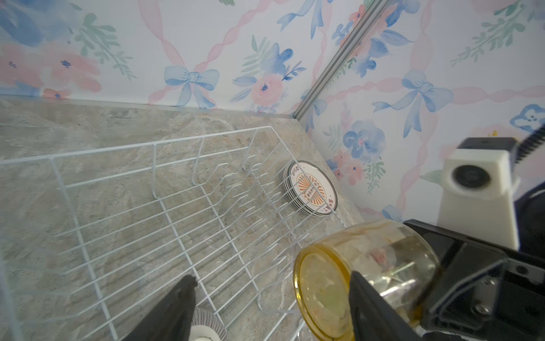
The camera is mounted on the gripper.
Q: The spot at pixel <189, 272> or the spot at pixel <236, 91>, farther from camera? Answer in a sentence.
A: The spot at pixel <236, 91> is further.
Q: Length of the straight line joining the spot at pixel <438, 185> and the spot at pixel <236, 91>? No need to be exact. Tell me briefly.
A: Around 68 cm, point to point.
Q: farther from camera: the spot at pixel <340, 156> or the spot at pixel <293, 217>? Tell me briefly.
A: Probably the spot at pixel <340, 156>.
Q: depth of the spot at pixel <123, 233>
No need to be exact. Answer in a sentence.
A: Its depth is about 31 cm.
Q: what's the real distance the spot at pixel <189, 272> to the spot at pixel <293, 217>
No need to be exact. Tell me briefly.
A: Roughly 29 cm.
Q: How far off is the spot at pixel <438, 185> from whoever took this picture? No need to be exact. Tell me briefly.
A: About 58 cm from the camera.
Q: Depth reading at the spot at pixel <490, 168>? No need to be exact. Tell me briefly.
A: 14 cm.
